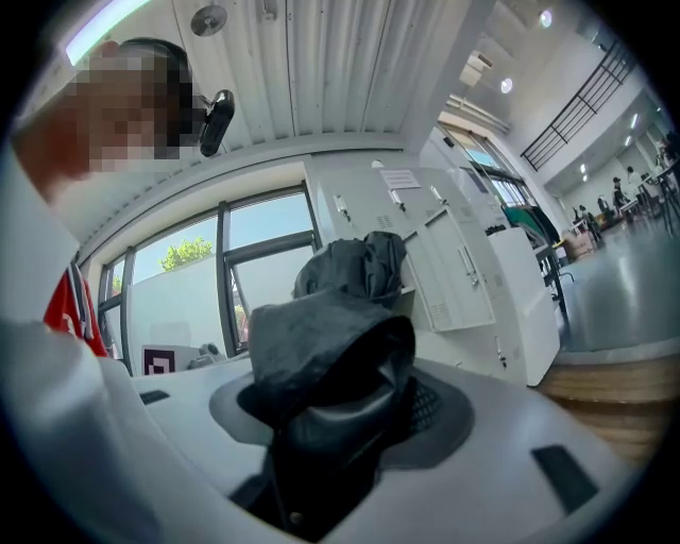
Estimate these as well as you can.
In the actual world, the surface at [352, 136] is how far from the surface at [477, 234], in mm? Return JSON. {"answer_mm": 1485}
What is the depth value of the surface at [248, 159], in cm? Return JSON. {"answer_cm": 118.4}
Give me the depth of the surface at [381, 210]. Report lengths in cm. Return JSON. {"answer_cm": 69.9}
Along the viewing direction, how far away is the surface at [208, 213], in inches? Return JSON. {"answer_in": 54.8}
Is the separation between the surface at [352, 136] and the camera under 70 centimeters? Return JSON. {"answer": false}
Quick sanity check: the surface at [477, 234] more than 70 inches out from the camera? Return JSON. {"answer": false}
